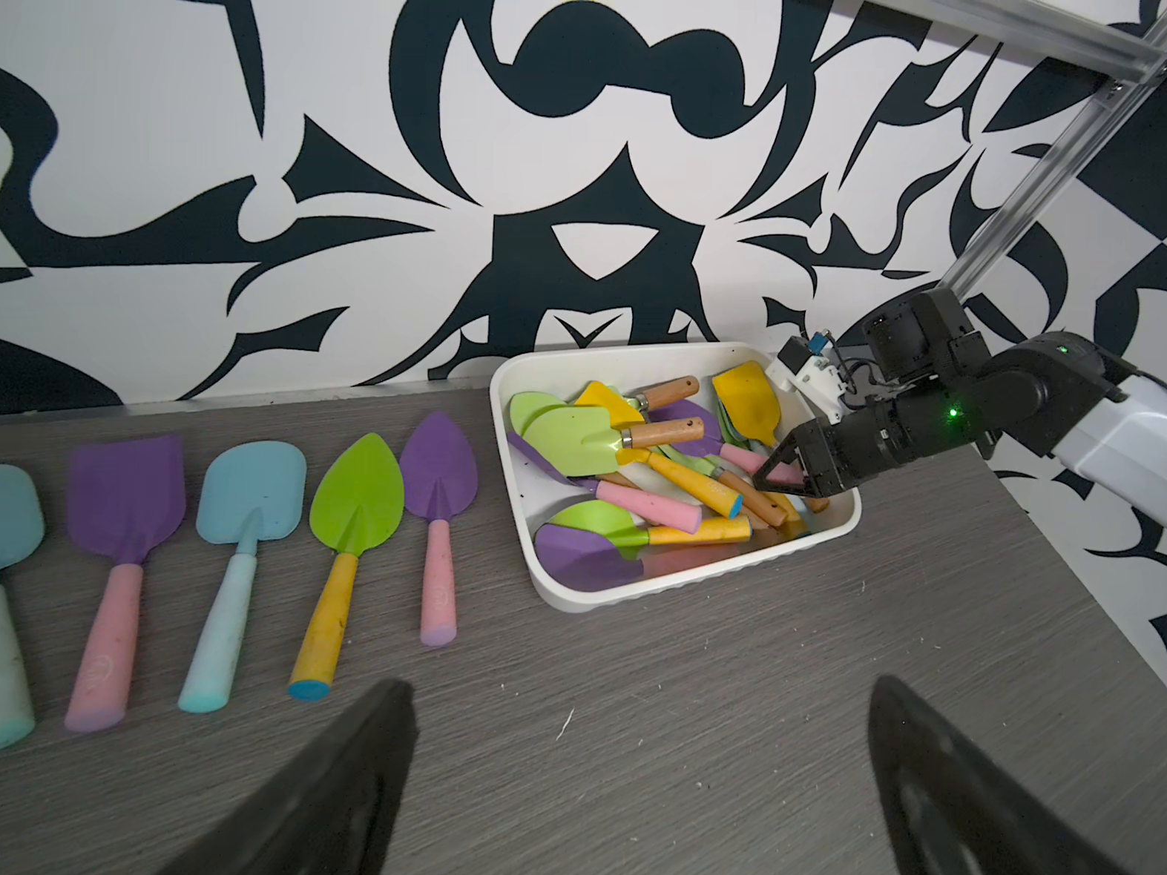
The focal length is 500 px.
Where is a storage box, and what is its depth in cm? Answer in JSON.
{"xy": [632, 368], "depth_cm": 56.8}
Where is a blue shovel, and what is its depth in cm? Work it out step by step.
Position in the image: (251, 498)
Edge pixels: (217, 709), (261, 441)
Size in pixels = sqrt((261 - 217)^2 + (709 - 441)^2) = 272 px
Actual size ≈ 20.1 cm
Depth = focal length * actual size / size in pixels = 500 * 20.1 / 272 = 36.9 cm
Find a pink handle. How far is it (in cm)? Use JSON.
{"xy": [103, 678], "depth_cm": 31.0}
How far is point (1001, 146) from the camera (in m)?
0.63
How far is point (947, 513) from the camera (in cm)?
65.1
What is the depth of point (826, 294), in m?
0.73
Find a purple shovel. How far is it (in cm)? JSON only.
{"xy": [439, 465], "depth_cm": 48.0}
